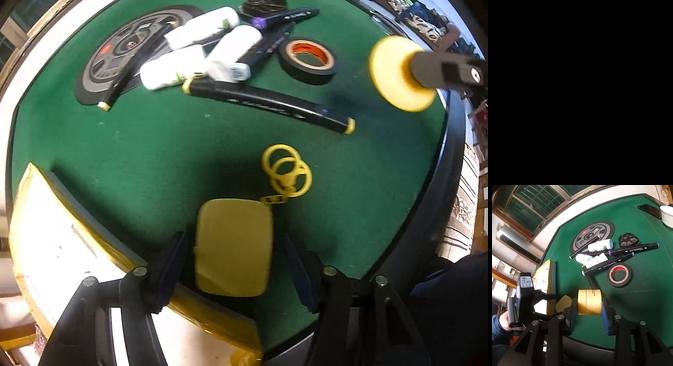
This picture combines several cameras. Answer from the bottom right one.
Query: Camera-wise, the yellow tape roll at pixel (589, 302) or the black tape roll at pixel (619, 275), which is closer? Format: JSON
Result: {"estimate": "yellow tape roll"}
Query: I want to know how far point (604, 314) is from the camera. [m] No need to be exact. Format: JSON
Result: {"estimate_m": 0.08}
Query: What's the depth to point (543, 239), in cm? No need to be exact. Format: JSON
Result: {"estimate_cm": 166}
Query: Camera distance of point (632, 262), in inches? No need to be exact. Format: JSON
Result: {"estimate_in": 7}
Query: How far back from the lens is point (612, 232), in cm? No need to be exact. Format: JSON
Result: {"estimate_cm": 27}
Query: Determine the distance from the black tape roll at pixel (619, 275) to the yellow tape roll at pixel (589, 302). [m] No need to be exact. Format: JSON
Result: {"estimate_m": 0.13}
